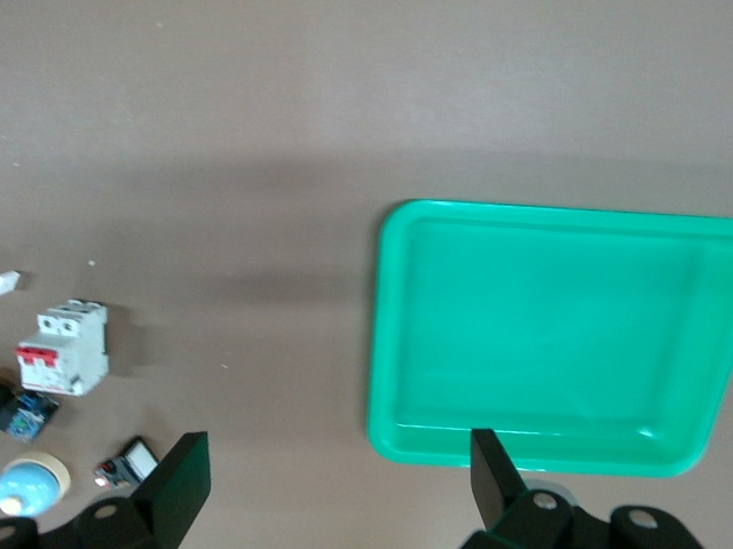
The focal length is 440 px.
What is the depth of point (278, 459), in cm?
47.5
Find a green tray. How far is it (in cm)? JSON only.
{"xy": [566, 331], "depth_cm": 42.6}
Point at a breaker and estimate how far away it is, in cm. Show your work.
Position in the image: (62, 359)
Opposite edges: (62, 304), (62, 394)
Size in pixels = 394 - 304 = 90 px
Actual size ≈ 8.2 cm
Depth = focal length · actual size / size in pixels = 440 · 8.2 / 90 = 40.1 cm
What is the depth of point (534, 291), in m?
0.415
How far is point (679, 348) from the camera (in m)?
0.429
